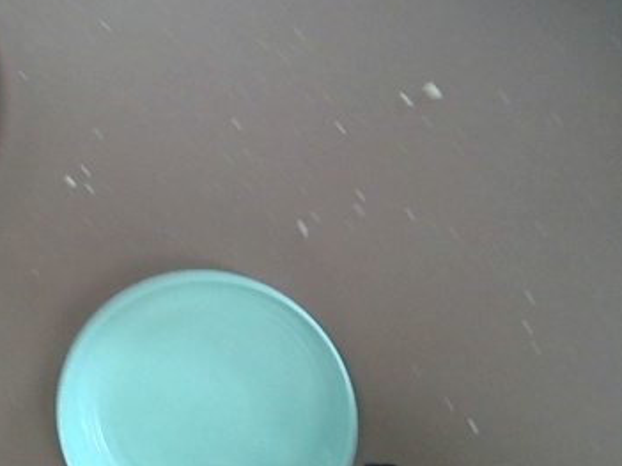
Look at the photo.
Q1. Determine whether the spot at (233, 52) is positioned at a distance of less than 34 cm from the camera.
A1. No.

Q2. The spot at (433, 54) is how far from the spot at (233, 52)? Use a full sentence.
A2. From the spot at (233, 52) to the spot at (433, 54) it is 13.0 cm.

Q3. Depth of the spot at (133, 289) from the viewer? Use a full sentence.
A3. The spot at (133, 289) is at a depth of 43.3 cm.

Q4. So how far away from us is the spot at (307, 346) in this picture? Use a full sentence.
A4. Along the camera's viewing axis, the spot at (307, 346) is 46.0 cm out.

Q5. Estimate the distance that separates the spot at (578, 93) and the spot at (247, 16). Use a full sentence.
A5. A straight line from the spot at (578, 93) to the spot at (247, 16) would be 21.9 cm long.

